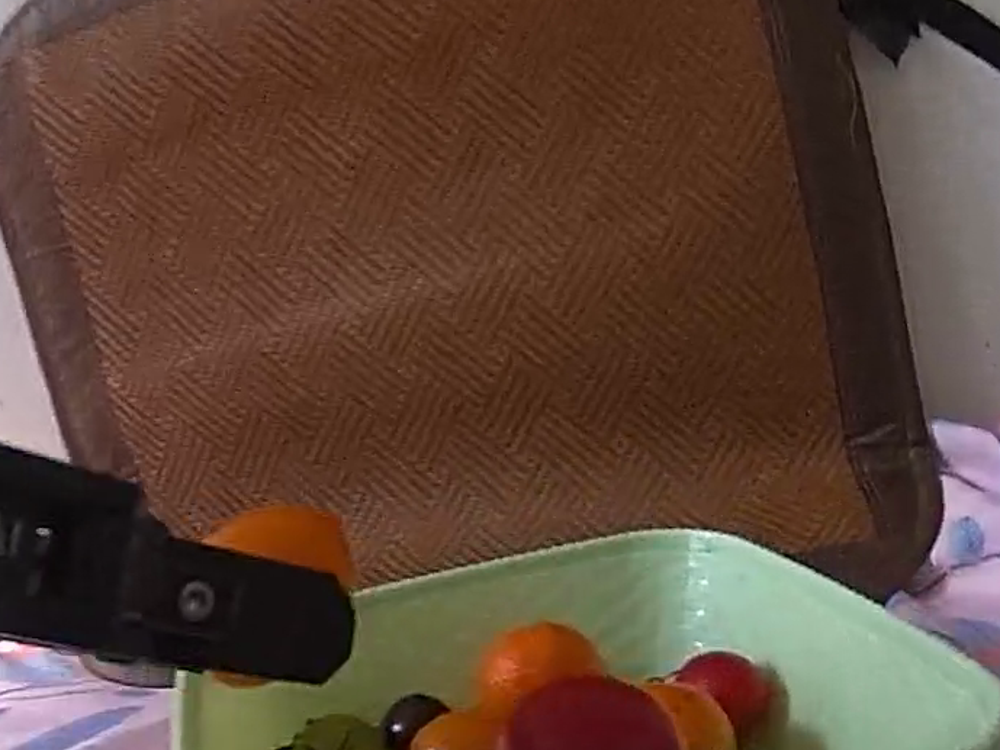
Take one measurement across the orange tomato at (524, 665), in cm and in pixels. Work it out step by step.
True size ≈ 3.4 cm
Endpoints: (477, 687), (585, 638)
Size in the image = √((585 - 477)² + (687 - 638)²) = 119 px
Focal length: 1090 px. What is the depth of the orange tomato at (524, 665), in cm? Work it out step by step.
Depth = focal length × true size / size in the image = 1090 × 3.4 / 119 = 31.1 cm
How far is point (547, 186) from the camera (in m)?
0.424
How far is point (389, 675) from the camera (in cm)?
32.1
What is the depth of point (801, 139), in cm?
41.0
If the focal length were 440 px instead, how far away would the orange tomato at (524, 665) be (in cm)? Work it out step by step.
Depth = focal length × true size / size in the image = 440 × 3.4 / 119 = 12.6 cm
